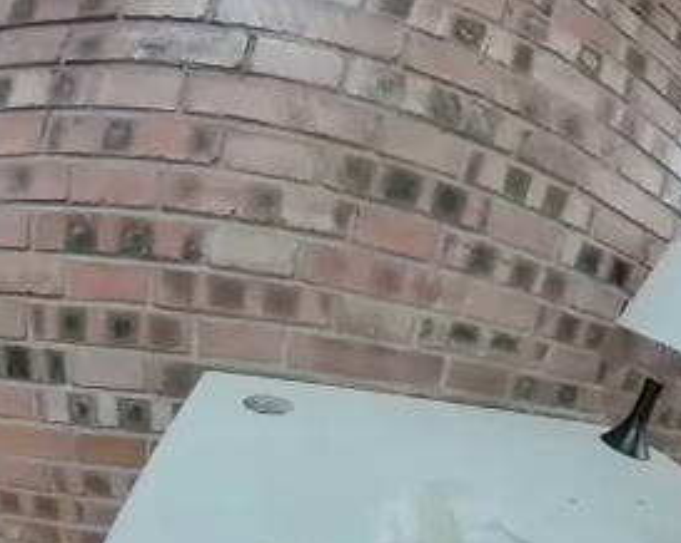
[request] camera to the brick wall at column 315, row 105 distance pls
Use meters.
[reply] 0.52m or so.
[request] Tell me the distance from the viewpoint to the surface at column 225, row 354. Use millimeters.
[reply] Approximately 522mm.
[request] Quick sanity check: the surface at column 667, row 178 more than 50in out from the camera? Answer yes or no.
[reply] no
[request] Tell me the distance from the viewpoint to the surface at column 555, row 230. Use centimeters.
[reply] 56cm.
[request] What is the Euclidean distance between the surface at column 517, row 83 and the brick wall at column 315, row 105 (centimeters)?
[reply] About 28cm.
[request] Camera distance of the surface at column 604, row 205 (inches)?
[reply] Depth: 22in.
